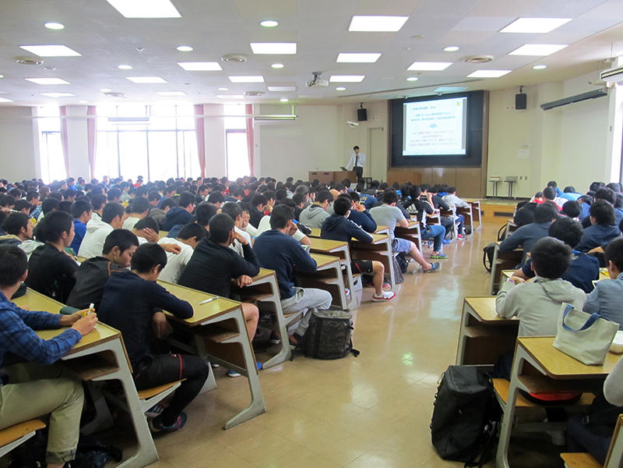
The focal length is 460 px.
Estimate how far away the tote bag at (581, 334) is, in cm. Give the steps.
Edge pixels: (558, 318), (612, 342)
Physical span: about 24.4 cm
Apparent span = sqrt((612 - 558)^2 + (342 - 318)^2) = 59 px
Depth = focal length * physical span / apparent span = 460 * 24.4 / 59 = 190.2 cm
